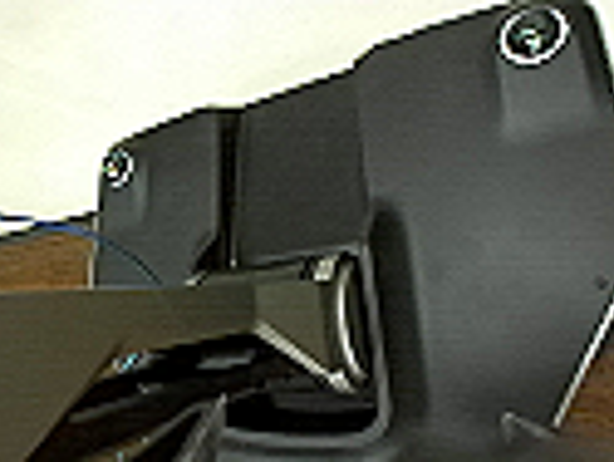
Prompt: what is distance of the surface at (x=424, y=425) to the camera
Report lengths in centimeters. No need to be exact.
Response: The surface at (x=424, y=425) appears at a camera distance of 38 cm.

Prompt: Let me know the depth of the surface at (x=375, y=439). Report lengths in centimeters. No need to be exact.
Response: The camera sees the surface at (x=375, y=439) at a depth of 39 cm.

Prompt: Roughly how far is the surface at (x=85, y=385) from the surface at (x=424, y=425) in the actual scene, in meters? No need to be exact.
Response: Measured point to point, the surface at (x=85, y=385) and the surface at (x=424, y=425) are 0.30 m apart.

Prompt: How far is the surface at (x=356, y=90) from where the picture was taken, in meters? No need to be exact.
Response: In camera coordinates, the surface at (x=356, y=90) has a depth of 0.48 m.

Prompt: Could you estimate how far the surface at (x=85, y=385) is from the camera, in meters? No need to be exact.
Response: The z-distance from the camera to the surface at (x=85, y=385) is 0.18 m.

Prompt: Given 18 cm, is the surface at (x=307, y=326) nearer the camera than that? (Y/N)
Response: N

